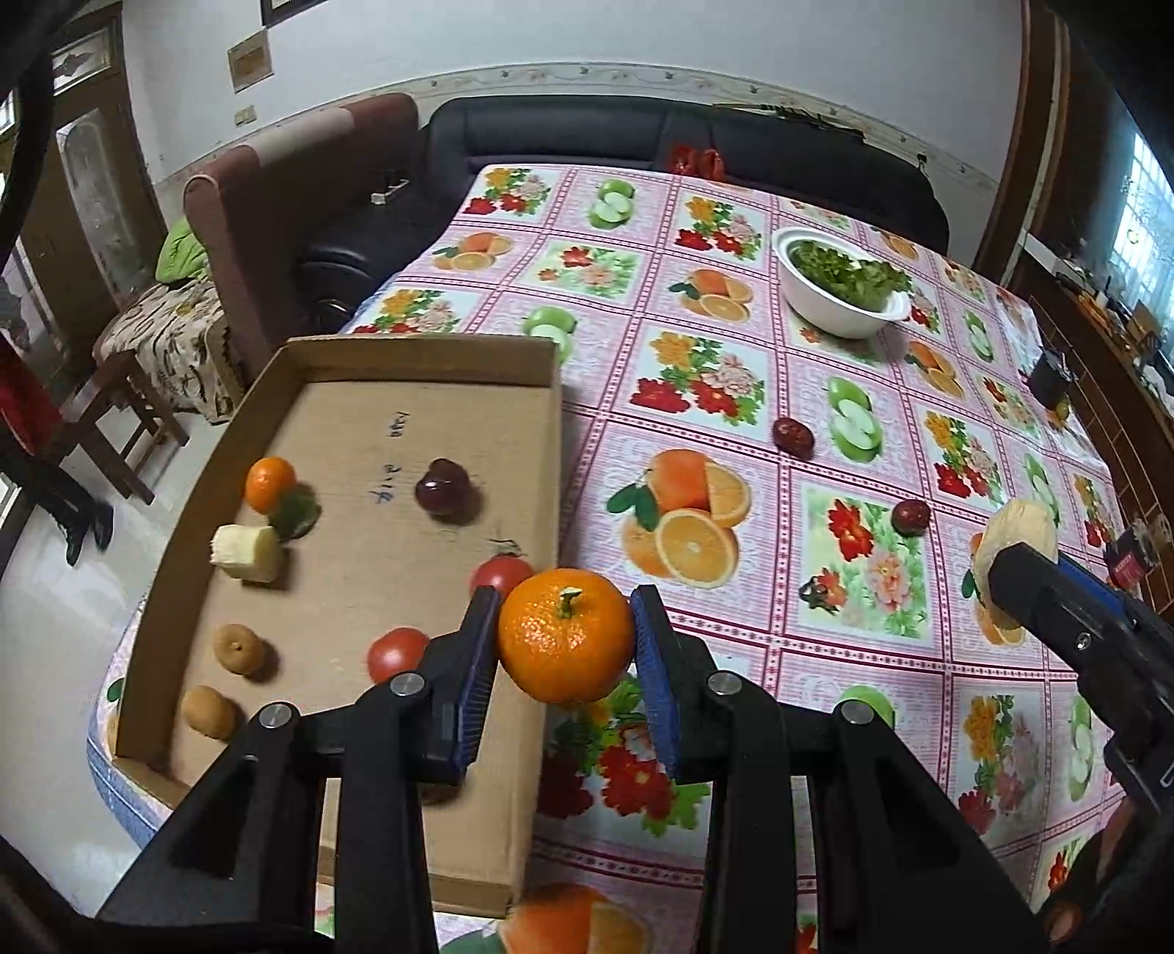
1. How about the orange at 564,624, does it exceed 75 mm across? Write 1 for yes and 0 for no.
0
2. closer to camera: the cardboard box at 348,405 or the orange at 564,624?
The orange is nearer.
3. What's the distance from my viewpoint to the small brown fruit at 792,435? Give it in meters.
That's 0.265 m.
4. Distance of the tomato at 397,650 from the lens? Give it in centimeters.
Roughly 16.4 cm from the viewpoint.
